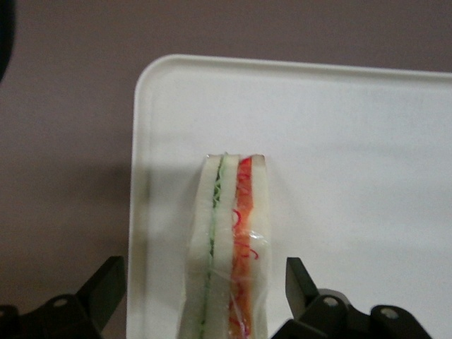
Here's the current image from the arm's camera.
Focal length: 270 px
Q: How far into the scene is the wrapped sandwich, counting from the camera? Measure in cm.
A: 14.4 cm.
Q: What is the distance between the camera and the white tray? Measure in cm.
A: 22.8 cm.
